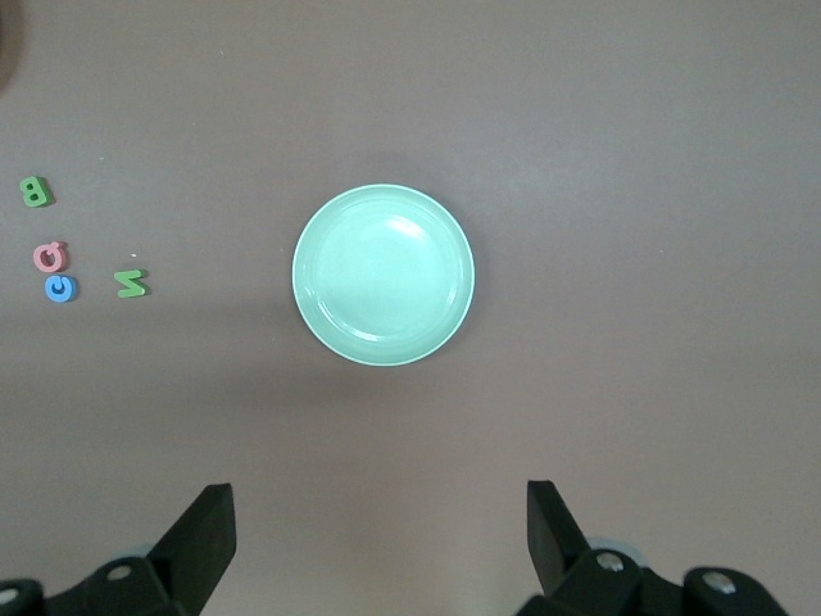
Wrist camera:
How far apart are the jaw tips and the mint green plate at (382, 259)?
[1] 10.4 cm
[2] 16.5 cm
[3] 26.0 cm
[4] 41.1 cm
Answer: [4]
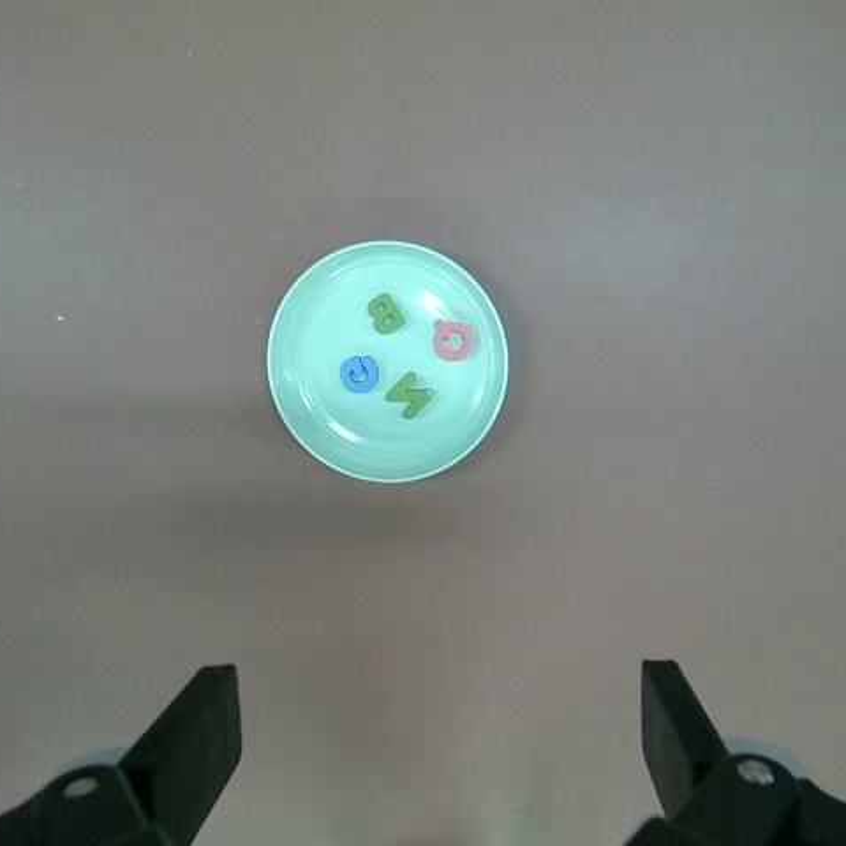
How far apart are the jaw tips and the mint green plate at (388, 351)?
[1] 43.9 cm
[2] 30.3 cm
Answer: [1]
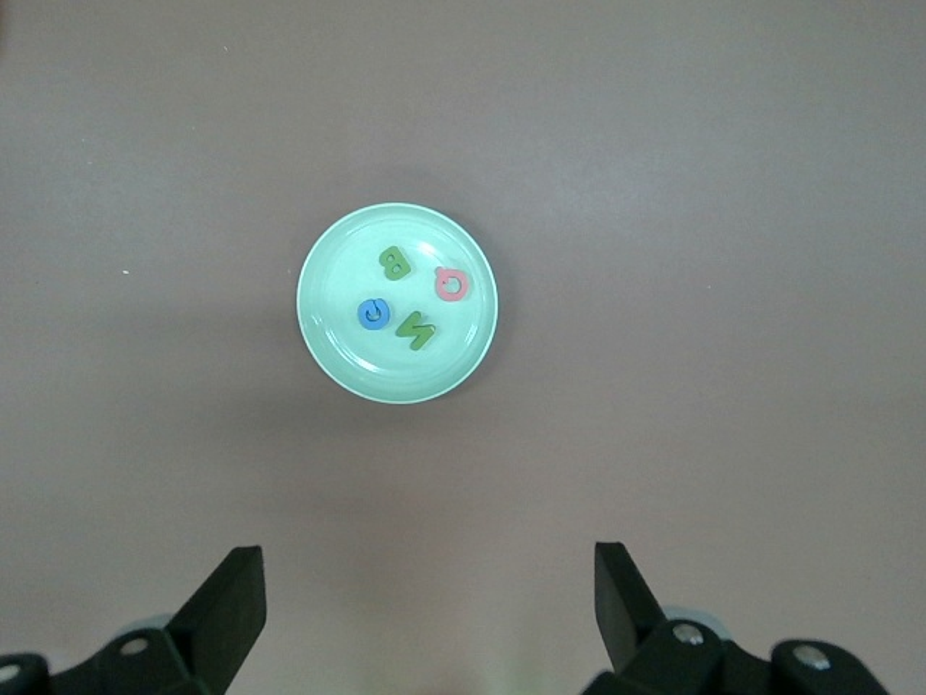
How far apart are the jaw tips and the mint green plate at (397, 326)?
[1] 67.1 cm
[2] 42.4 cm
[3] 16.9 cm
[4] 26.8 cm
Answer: [2]
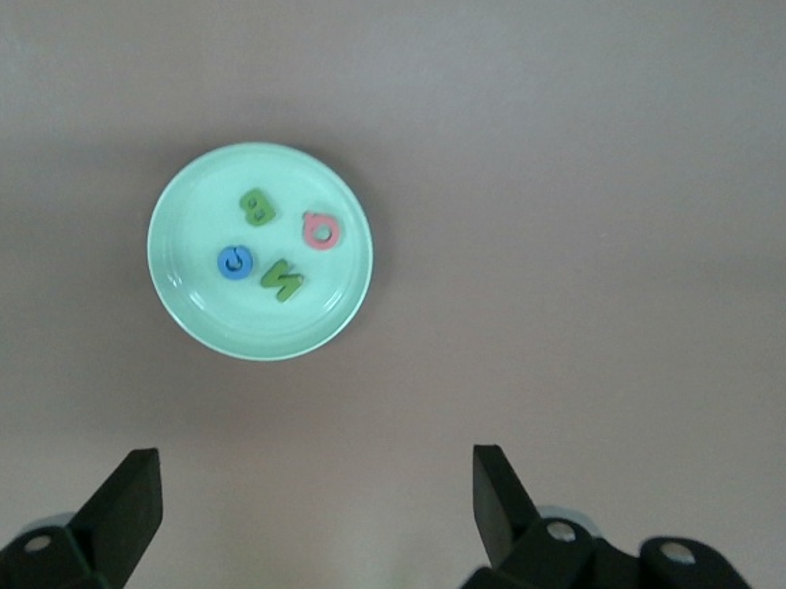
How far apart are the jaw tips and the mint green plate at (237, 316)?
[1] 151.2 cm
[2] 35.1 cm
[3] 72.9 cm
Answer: [2]
